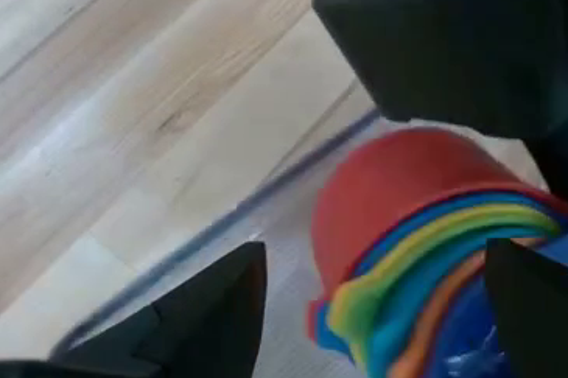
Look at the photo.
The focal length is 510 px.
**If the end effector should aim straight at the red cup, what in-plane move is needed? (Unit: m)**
0.018 m right, 0.003 m up

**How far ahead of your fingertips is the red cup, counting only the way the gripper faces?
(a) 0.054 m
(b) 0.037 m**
a

